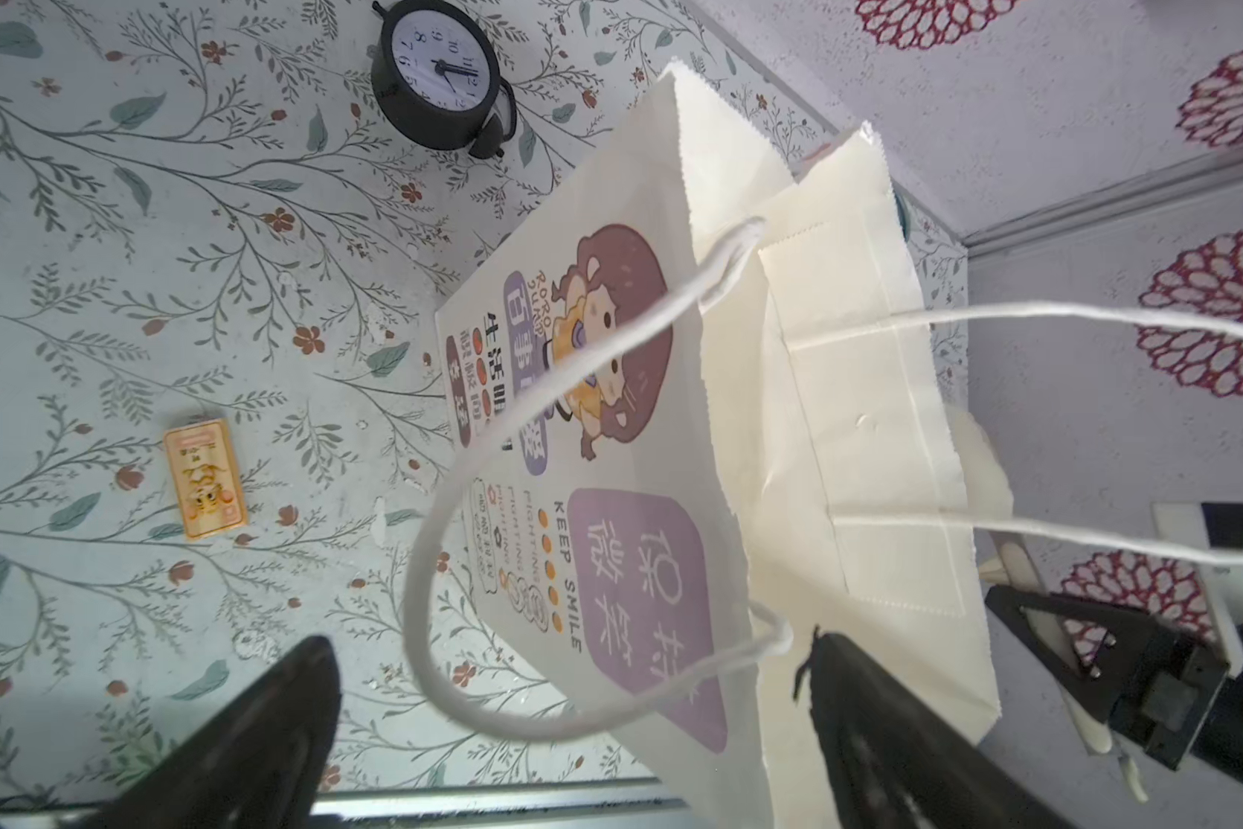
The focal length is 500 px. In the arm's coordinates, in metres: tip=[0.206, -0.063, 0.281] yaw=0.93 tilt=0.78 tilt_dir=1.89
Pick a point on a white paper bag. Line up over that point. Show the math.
White paper bag: pixel (654, 501)
Where the gripper would land: (370, 519)
Gap right in the picture ≈ 0.056 m
Gap up in the picture ≈ 0.023 m
Picture right, in the arm's axes = (cos(yaw), sin(yaw)) = (cos(0.93), sin(0.93)) = (0.598, 0.802)
Picture up, in the arm's axes = (-sin(yaw), cos(yaw)) = (-0.802, 0.598)
Move = gap right · picture right + gap up · picture up = 0.056 · (0.598, 0.802) + 0.023 · (-0.802, 0.598) = (0.015, 0.059) m
New position = tip + move = (0.206, -0.063) + (0.015, 0.059) = (0.221, -0.004) m
Distance to move = √(0.015² + 0.059²) = 0.061 m
Lined up already (within 0.02 m)? 0.061 ≥ 0.02, so no
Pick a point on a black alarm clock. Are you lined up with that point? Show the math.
Black alarm clock: pixel (440, 89)
Where the gripper would land: (370, 519)
Gap right in the picture ≈ 0.029 m
Gap up in the picture ≈ 0.284 m
Picture right, in the arm's axes = (cos(yaw), sin(yaw)) = (cos(0.93), sin(0.93)) = (0.598, 0.802)
Picture up, in the arm's axes = (-sin(yaw), cos(yaw)) = (-0.802, 0.598)
Move = gap right · picture right + gap up · picture up = 0.029 · (0.598, 0.802) + 0.284 · (-0.802, 0.598) = (-0.210, 0.193) m
New position = tip + move = (0.206, -0.063) + (-0.210, 0.193) = (-0.004, 0.130) m
Distance to move = √((-0.210)² + 0.193²) = 0.285 m
Lined up (within 0.02 m)? 0.285 ≥ 0.02, so no
